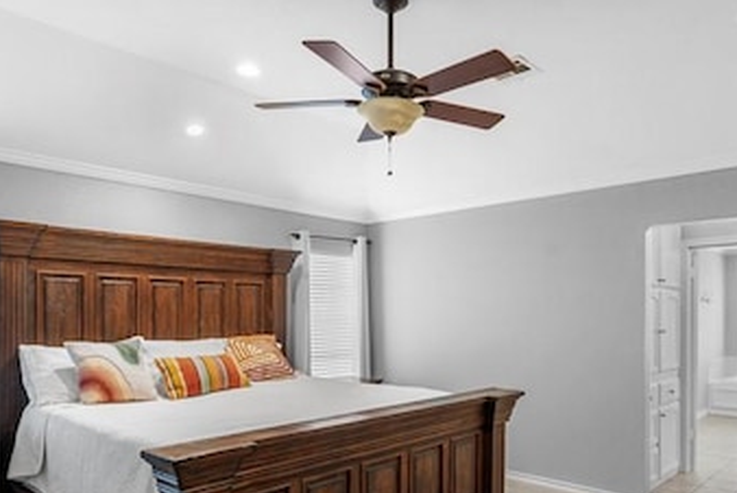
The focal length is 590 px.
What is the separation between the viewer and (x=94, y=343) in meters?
4.08

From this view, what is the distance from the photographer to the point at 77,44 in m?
3.44

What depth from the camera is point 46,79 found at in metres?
3.59

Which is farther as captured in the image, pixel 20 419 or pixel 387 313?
pixel 387 313

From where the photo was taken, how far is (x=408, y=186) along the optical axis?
18.2ft

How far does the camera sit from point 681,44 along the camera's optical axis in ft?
10.6

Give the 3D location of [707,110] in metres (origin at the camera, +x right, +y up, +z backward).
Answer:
(2.10, 0.82, -3.66)

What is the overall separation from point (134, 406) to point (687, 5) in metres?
3.62

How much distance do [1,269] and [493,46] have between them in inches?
128

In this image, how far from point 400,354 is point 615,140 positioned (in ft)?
9.75

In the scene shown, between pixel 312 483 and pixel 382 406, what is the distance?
0.64 m

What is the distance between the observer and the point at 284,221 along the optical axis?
223 inches

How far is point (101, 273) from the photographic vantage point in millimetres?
4262

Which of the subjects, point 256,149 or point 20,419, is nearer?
point 20,419

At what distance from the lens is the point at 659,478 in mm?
4666

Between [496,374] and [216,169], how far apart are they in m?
2.94

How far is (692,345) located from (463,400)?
292 centimetres

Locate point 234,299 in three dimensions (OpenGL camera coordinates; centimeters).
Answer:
(-111, -47, -502)

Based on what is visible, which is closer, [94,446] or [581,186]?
[94,446]

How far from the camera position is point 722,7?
289 centimetres

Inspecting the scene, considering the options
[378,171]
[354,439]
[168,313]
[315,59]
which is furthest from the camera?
[378,171]

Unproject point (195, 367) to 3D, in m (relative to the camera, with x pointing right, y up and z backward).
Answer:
(-1.17, -0.84, -4.04)

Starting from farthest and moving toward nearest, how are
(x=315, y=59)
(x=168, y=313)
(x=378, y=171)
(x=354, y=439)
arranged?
(x=378, y=171) > (x=168, y=313) > (x=315, y=59) > (x=354, y=439)
